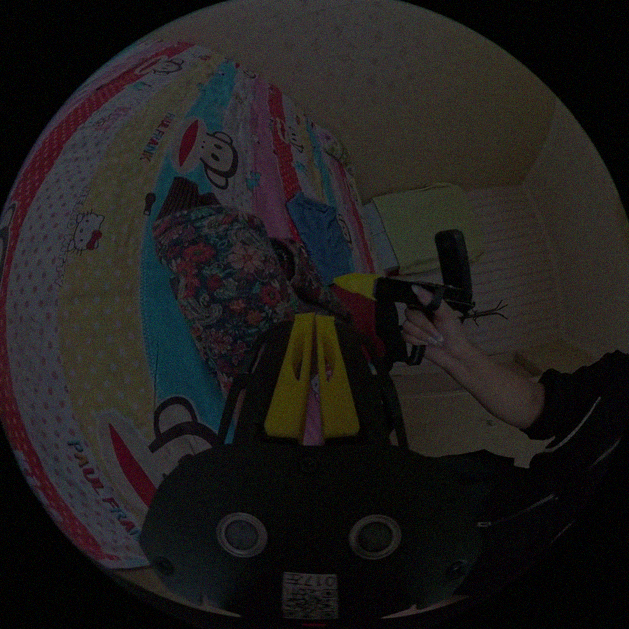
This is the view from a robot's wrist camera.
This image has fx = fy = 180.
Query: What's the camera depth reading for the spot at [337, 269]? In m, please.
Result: 0.498 meters
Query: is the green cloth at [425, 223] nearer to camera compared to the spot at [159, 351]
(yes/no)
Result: No
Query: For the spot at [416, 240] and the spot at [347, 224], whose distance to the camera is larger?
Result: The spot at [416, 240]
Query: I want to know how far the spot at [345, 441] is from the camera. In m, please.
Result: 0.060 meters
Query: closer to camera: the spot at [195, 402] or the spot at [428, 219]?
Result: The spot at [195, 402]
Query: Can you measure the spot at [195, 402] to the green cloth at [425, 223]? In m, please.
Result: 1.966 meters
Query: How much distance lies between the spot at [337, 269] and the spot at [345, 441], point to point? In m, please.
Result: 0.480 meters
